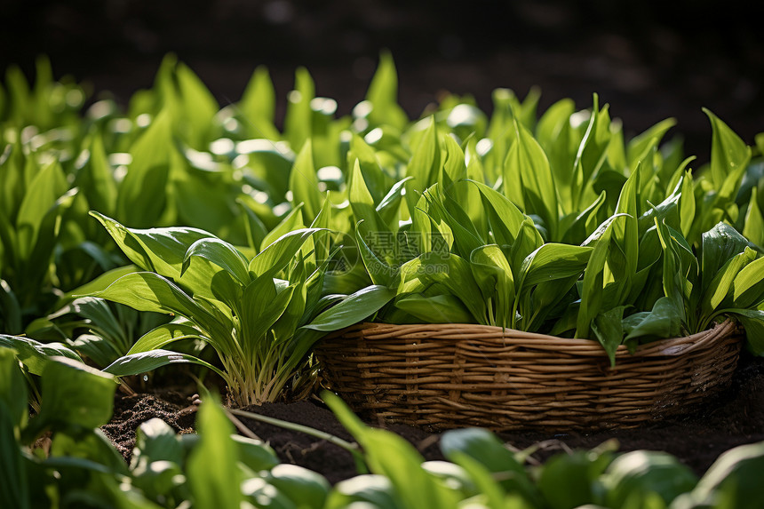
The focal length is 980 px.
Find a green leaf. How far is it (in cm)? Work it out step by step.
Location: (168, 304)
Edge pixels: (116, 281), (230, 330)
Size in the image = sqrt((230 - 116)**2 + (330 - 281)**2) = 124 px
Real size ~ 12.3 cm
Depth = focal length * real size / size in the image = 980 * 12.3 / 124 = 97.2 cm
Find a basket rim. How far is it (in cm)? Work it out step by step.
Location: (537, 339)
Edge pixels: (327, 336), (736, 332)
Size in the image = sqrt((736 - 327)**2 + (336 - 332)**2) = 409 px
Real size ~ 38.4 cm
Depth = focal length * real size / size in the image = 980 * 38.4 / 409 = 92.0 cm
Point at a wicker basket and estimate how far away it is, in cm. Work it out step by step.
Location: (519, 377)
Edge pixels: (323, 374), (728, 377)
Size in the image = sqrt((728 - 323)**2 + (377 - 374)**2) = 405 px
Real size ~ 38.8 cm
Depth = focal length * real size / size in the image = 980 * 38.8 / 405 = 93.9 cm
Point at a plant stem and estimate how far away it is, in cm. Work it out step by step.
Location: (304, 430)
Edge pixels: (229, 409), (359, 449)
Size in the image = sqrt((359 - 229)**2 + (449 - 409)**2) = 136 px
Real size ~ 11.7 cm
Depth = focal length * real size / size in the image = 980 * 11.7 / 136 = 84.3 cm
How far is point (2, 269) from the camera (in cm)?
120.6
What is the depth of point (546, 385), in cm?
92.8
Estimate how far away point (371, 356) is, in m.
0.971
